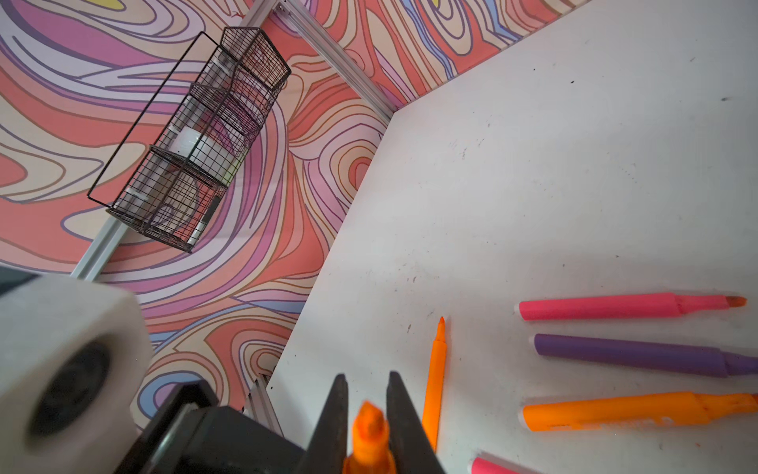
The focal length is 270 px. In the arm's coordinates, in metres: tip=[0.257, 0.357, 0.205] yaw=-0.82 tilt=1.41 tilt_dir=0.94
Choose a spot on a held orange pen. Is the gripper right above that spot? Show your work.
Held orange pen: at (369, 425)
Where the gripper would land: (360, 387)
Error right in the picture: about 0.013 m
Error up in the picture: about -0.015 m
Picture right, in the arm's axes = (cos(yaw), sin(yaw)) = (cos(-0.82), sin(-0.82)) = (0.682, -0.731)
Picture up, in the arm's axes = (-sin(yaw), cos(yaw)) = (0.731, 0.682)
Move = error right * picture right + error up * picture up = 0.013 * (0.682, -0.731) + (-0.015) * (0.731, 0.682) = (-0.002, -0.020) m
Target = tip + move = (0.257, 0.357) + (-0.002, -0.020) = (0.255, 0.337) m
Length of the move = sqrt((-0.002)^2 + (-0.020)^2) = 0.02010 m
Lined up (within 0.02 m)? 0.02010 >= 0.02, so no
